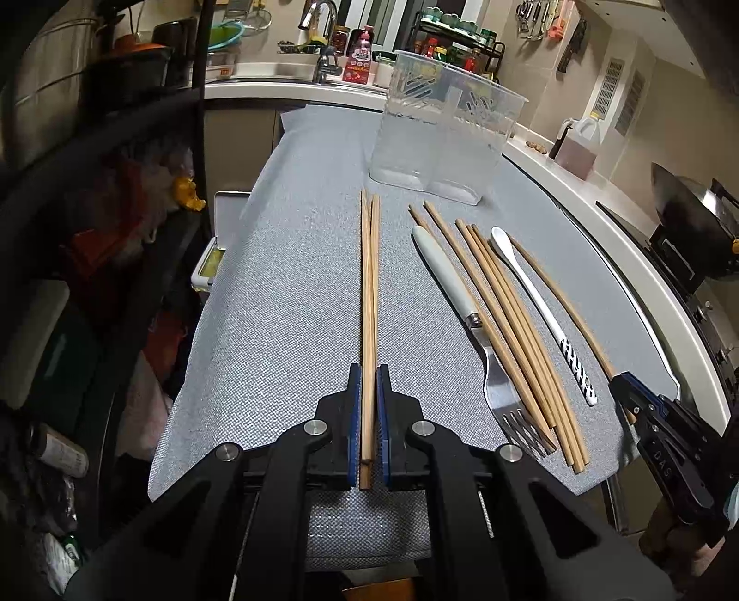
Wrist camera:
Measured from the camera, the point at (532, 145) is 76.2 cm away.
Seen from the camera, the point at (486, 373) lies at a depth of 15.3 cm.
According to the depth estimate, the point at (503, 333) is 18.0 cm from the camera.
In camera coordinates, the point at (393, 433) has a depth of 8.1 cm.
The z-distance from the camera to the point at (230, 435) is 9.9 cm.
